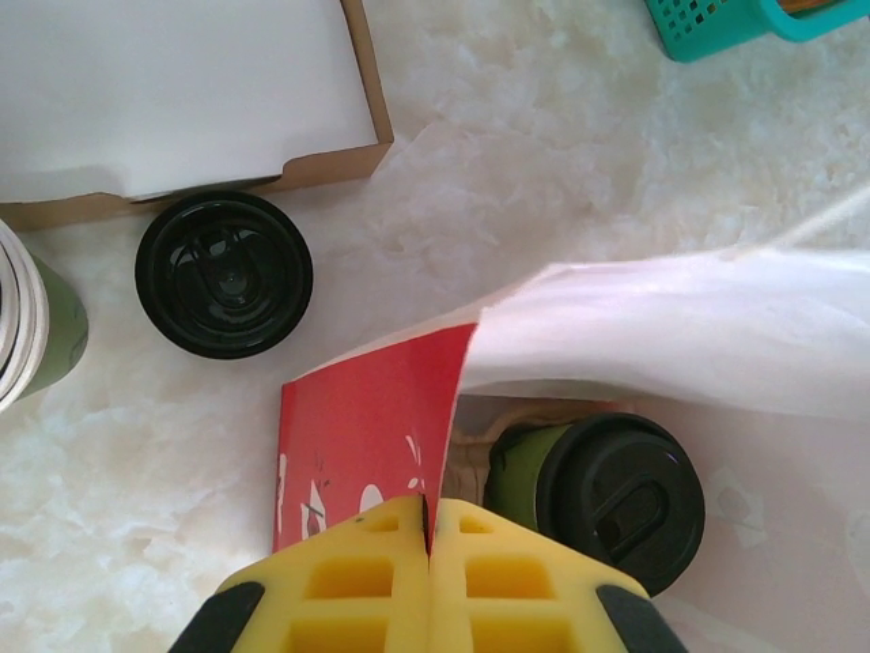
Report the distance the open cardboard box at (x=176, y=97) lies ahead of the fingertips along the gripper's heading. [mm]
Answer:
242 mm
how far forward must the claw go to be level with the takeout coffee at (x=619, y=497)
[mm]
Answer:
117 mm
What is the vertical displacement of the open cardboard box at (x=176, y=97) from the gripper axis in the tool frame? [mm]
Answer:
up by 60 mm
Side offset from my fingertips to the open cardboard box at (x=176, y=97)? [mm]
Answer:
left by 138 mm
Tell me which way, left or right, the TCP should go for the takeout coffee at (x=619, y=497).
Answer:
right
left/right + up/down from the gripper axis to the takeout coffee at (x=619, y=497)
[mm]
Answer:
right by 87 mm, down by 103 mm
